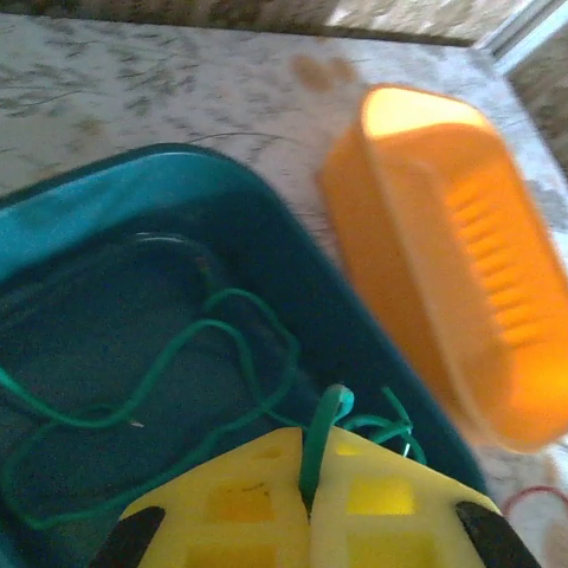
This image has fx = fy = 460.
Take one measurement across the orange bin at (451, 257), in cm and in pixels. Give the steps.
Actual size ≈ 23.4 cm
Opposite edges: (370, 91), (540, 447)
Apparent size = sqrt((540 - 370)^2 + (447 - 91)^2) = 395 px
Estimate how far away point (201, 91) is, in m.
0.306
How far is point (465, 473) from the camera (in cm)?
22.0
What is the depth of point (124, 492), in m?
0.193
